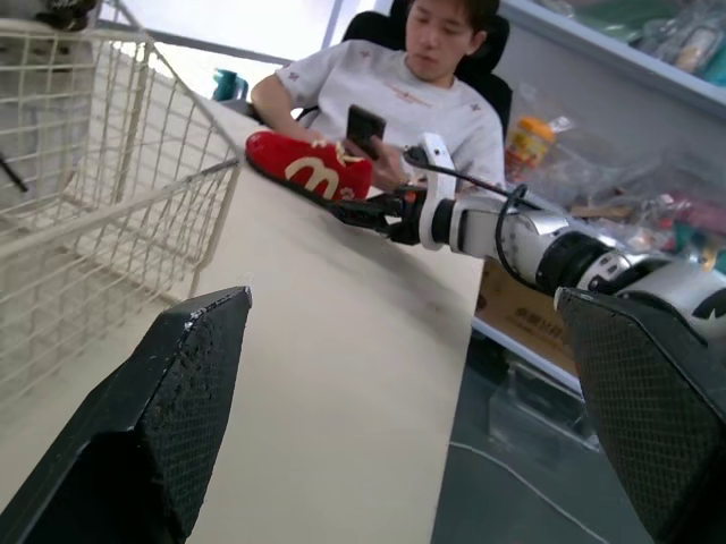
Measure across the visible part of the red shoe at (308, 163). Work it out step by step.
Actual span ≈ 6.0 cm
Endpoints: (302, 193), (312, 144)
Span in the image = √((312 - 302)² + (193 - 144)²) = 50 px
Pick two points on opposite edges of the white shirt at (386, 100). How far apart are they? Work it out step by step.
Actual span ≈ 57.8 cm
Endpoints: (278, 71), (501, 132)
Span in the image = √((501 - 278)² + (132 - 71)²) = 231 px
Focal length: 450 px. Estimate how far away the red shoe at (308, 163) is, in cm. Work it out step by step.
Depth = focal length · actual span / span in the image = 450 · 6.0 / 50 = 54.0 cm
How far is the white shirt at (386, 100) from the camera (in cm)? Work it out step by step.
Depth = focal length · actual span / span in the image = 450 · 57.8 / 231 = 112.6 cm
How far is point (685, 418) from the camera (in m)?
0.062
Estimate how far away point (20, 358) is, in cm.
21.8
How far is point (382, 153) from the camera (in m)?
0.863
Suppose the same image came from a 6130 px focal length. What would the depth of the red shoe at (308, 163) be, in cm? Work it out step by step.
Depth = focal length · actual span / span in the image = 6130 · 6.0 / 50 = 735.6 cm
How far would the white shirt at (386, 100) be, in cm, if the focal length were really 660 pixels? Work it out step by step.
Depth = focal length · actual span / span in the image = 660 · 57.8 / 231 = 165.1 cm
